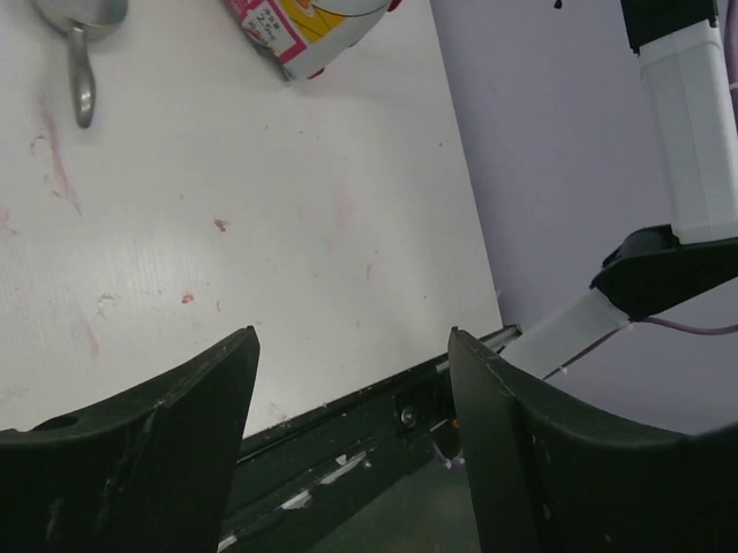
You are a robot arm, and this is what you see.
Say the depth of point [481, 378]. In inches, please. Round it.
4 inches

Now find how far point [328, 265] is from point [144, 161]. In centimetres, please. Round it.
25 centimetres

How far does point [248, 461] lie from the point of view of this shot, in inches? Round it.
19 inches

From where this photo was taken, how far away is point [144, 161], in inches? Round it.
18 inches

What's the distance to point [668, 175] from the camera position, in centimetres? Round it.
40 centimetres

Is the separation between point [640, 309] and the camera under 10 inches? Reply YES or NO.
NO

